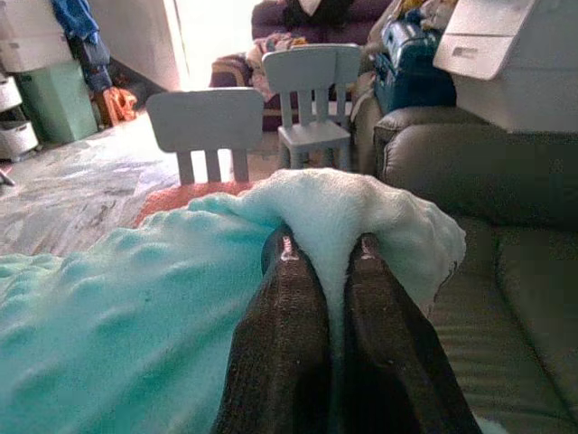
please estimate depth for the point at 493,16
That's 83.6 centimeters.
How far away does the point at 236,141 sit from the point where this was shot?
Roughly 124.4 centimeters.
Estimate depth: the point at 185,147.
The point at 185,147 sits about 124.7 centimeters away.
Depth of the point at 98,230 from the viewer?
Around 178.5 centimeters.
